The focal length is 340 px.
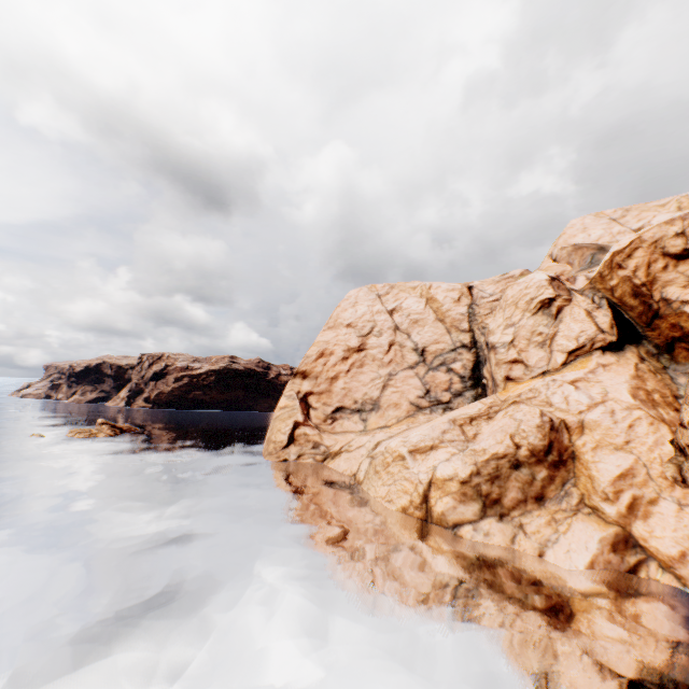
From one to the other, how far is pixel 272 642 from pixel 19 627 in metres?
9.35

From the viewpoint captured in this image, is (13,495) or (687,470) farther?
(13,495)

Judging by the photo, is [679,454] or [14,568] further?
[679,454]

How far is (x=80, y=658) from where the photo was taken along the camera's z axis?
37.3 feet

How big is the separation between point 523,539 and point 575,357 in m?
18.3

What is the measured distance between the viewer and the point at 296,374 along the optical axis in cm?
5344

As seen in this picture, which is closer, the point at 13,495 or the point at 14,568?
the point at 14,568

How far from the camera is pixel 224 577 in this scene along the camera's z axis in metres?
16.4

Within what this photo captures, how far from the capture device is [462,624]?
13.9 meters

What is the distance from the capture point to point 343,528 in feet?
73.9

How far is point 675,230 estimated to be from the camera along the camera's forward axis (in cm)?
2988

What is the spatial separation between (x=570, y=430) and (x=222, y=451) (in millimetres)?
37693

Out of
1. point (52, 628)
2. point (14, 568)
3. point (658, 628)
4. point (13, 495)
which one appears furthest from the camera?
point (13, 495)

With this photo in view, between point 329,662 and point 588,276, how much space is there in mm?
41728

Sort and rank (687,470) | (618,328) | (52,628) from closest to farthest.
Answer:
(52,628), (687,470), (618,328)

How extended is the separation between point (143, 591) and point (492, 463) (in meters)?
21.4

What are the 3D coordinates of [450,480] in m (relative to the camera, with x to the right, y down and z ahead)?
(7.58, 9.73, 24.62)

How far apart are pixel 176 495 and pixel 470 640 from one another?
75.0ft

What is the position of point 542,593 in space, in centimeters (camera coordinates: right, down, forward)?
(932, 1176, 1625)

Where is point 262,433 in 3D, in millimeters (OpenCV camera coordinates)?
(-14336, 15461, 59969)

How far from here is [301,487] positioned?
101 ft

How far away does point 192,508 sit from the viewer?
2459 cm

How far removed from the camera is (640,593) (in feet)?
54.5
